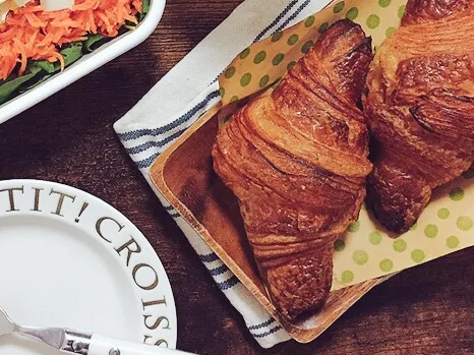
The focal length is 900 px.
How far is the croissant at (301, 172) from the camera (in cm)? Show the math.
Endpoints: (317, 40), (317, 310)
Actual size: about 12.7 cm
Apparent size = 310 - 40 = 270 px
Distance = focal length * actual size / apparent size = 900 * 12.7 / 270 = 42.3 cm
